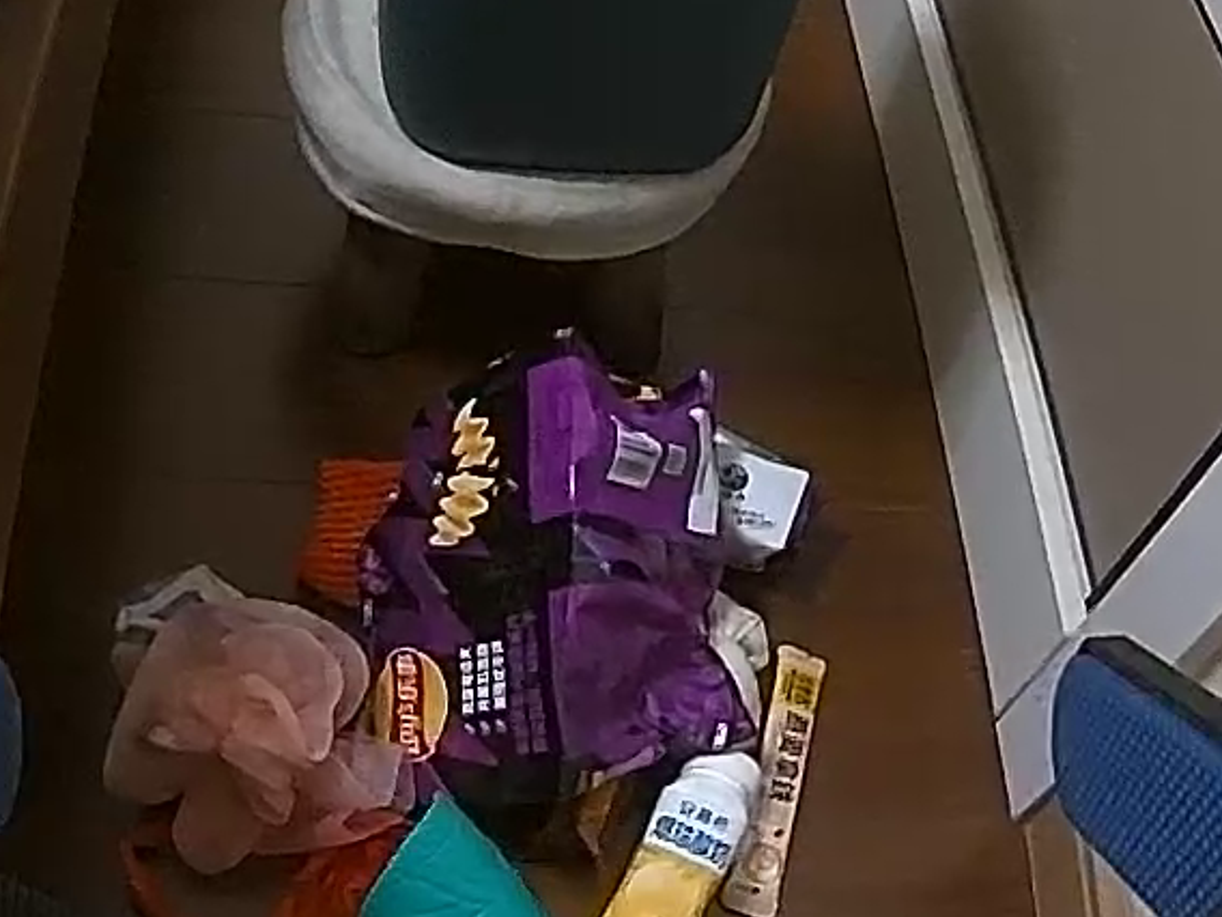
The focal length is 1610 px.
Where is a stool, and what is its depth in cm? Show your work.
Location: (513, 209)
Endpoints: (293, 101), (661, 258)
Apparent size = √((661 - 293)² + (258 - 101)²) = 400 px
True size ≈ 20.9 cm
Distance = focal length × true size / apparent size = 1610 × 20.9 / 400 = 84.1 cm
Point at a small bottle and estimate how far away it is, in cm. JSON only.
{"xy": [704, 821], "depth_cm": 72.8}
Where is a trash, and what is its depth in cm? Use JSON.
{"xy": [536, 689], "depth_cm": 70.1}
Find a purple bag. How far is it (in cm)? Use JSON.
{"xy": [558, 582], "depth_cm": 71.5}
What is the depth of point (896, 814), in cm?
79.4
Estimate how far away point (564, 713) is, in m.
0.697
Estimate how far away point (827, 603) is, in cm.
86.9
